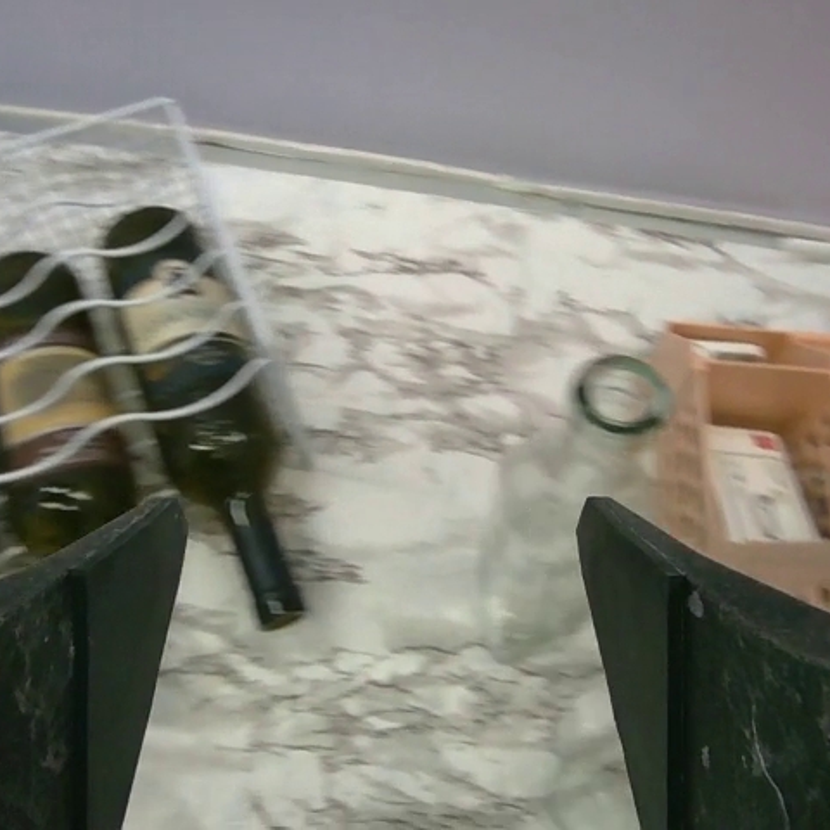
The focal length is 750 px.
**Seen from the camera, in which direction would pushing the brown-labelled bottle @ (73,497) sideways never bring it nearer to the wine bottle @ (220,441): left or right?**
Left

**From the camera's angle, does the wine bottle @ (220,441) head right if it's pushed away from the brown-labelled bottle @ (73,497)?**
Yes

